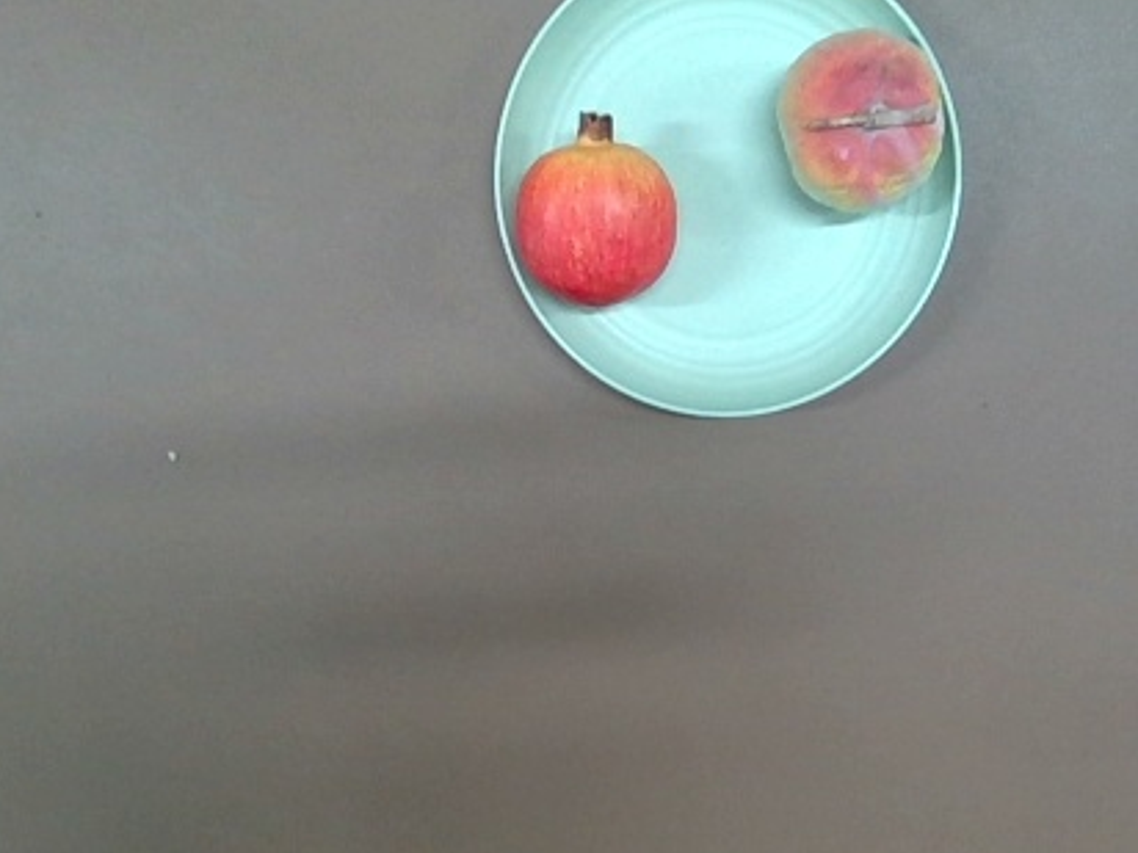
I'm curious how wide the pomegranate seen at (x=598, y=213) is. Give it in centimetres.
about 7.7 centimetres
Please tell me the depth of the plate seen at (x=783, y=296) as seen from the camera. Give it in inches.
about 21.5 inches
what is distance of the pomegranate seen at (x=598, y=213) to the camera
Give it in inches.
about 18.9 inches
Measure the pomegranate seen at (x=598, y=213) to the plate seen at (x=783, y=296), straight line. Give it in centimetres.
about 11.2 centimetres
